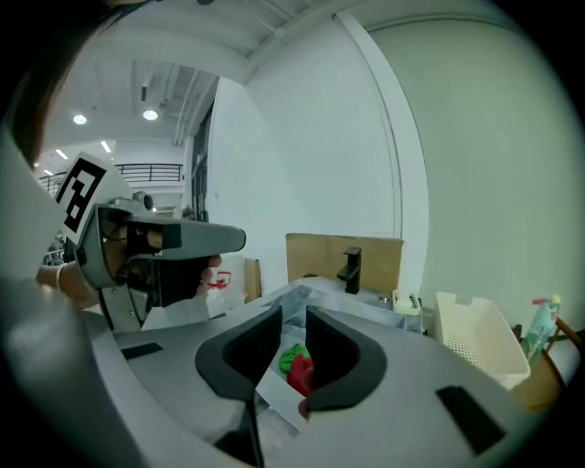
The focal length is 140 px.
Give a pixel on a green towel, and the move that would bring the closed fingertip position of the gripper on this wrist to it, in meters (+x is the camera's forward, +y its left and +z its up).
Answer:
(291,355), offset (0.230, -0.001, -0.302)

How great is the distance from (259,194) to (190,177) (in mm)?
4893

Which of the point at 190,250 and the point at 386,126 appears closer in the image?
the point at 190,250

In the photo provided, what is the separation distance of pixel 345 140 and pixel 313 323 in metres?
0.726

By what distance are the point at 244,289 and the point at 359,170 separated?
49.88 inches

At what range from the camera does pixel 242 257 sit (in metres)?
1.207

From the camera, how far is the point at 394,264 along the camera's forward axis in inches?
17.40

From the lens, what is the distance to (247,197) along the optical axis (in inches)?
44.51

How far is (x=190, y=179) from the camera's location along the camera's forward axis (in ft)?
13.254

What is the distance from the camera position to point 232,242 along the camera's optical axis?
0.439ft

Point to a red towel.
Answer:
(301,370)

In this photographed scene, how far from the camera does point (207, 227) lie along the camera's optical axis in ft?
0.369

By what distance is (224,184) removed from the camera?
144.7cm

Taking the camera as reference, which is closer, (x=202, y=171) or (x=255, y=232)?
(x=255, y=232)

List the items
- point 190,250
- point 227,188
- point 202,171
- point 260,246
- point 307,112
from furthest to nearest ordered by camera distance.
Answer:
point 202,171 > point 227,188 > point 260,246 > point 307,112 > point 190,250

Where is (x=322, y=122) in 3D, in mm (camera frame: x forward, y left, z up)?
(606, -157, 610)

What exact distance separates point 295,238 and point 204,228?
682 mm

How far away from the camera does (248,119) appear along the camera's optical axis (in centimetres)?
105.8

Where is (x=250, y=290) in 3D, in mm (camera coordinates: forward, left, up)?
(1152, 376, -480)
